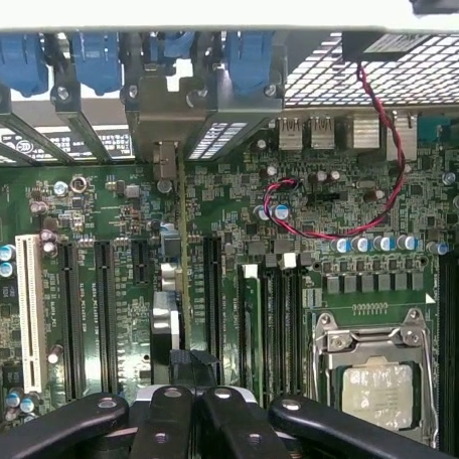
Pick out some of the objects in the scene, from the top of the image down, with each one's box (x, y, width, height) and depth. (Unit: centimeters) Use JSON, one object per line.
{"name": "blue plastic clip", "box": [224, 31, 50, 65], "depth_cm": 10.5}
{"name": "blue plastic clip", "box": [71, 32, 51, 64], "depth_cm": 10.3}
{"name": "white PCI slot", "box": [15, 235, 32, 159], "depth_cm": 21.3}
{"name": "black PCIe slot", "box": [203, 238, 20, 129], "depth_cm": 22.7}
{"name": "black PCIe slot", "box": [131, 240, 18, 45], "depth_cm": 22.4}
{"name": "black PCIe slot", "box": [94, 242, 25, 152], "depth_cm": 22.8}
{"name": "blue and silver capacitor", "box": [427, 242, 23, 14], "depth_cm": 23.3}
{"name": "black PCIe slot", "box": [58, 243, 28, 158], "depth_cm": 22.8}
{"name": "blue and silver capacitor", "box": [19, 393, 20, 21], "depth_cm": 22.3}

